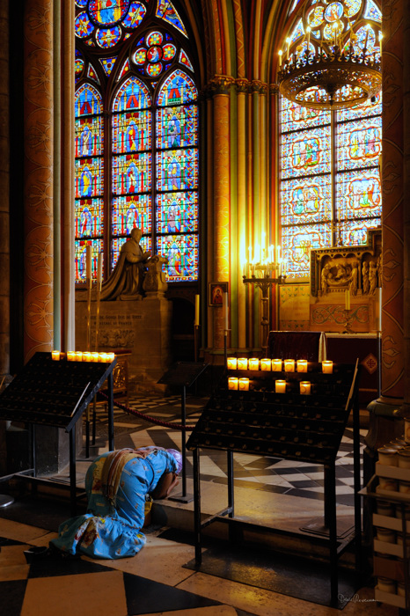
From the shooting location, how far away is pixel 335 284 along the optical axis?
1106 cm

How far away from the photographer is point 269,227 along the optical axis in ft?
42.6

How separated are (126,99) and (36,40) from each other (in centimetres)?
894

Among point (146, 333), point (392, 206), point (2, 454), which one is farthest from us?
point (146, 333)

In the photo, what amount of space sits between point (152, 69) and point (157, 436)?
34.3 ft

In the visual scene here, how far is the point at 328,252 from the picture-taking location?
11023 mm

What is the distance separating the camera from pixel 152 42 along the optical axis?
14688 mm

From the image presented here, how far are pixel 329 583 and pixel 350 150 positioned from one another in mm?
10391

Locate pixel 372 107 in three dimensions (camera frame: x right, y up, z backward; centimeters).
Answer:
(348, 416, -1201)

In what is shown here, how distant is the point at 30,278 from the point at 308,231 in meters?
7.81

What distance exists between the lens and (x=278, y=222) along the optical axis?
42.9 feet

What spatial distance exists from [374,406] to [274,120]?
1024 centimetres

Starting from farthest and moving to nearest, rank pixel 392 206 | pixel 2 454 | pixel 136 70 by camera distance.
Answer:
1. pixel 136 70
2. pixel 2 454
3. pixel 392 206

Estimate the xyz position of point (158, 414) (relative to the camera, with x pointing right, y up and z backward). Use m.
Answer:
(-0.75, -1.73, -9.38)

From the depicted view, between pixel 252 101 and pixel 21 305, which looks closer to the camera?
pixel 21 305

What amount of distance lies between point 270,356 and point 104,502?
467 centimetres

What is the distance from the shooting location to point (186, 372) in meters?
4.86

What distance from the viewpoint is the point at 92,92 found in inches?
599

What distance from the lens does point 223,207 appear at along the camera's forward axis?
1252 centimetres

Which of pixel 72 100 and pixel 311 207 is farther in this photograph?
pixel 311 207

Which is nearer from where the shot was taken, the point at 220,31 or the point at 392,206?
the point at 392,206

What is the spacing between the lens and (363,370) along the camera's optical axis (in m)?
8.69

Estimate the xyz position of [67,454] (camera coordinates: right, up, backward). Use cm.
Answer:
(-144, -153, -604)
